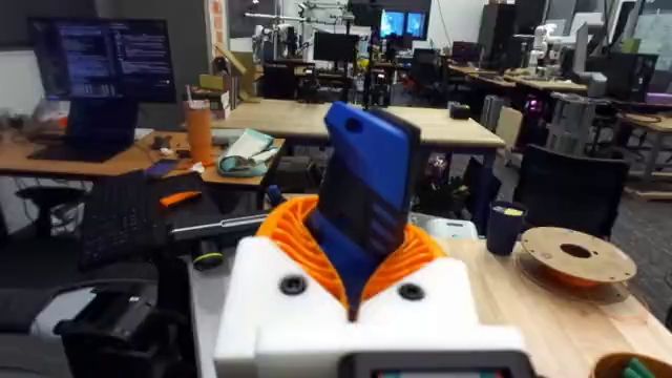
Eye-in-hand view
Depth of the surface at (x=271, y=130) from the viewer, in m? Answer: About 2.253 m.
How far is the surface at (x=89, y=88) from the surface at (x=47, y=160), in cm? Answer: About 45.7 cm.
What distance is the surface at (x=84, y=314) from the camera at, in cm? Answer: About 32.5 cm.
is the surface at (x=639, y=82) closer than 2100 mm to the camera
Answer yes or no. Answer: No.
